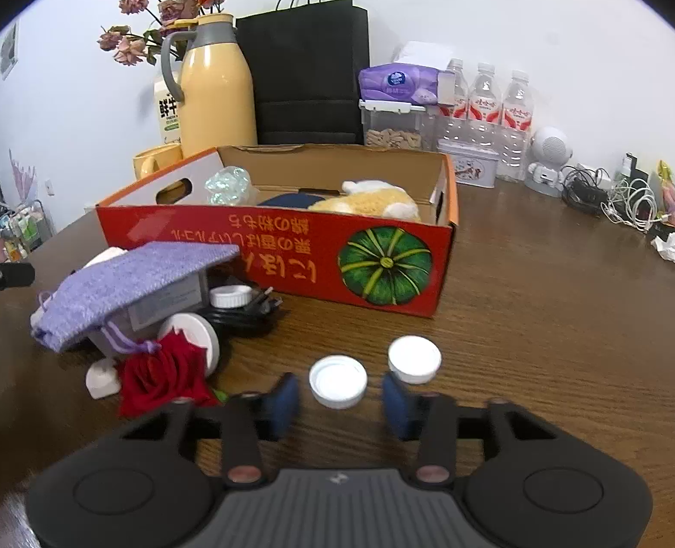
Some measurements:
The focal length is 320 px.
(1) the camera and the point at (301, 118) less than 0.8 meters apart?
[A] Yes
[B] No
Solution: [A] Yes
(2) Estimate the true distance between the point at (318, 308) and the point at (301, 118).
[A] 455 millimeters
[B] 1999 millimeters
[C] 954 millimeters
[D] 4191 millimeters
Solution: [A] 455 millimeters
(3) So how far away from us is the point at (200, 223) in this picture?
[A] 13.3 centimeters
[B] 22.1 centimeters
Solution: [B] 22.1 centimeters
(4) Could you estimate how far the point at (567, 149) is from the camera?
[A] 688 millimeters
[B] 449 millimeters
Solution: [B] 449 millimeters
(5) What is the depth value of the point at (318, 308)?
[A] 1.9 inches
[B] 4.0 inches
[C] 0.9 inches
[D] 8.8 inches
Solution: [D] 8.8 inches
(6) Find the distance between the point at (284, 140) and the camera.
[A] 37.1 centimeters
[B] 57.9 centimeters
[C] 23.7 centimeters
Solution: [B] 57.9 centimeters
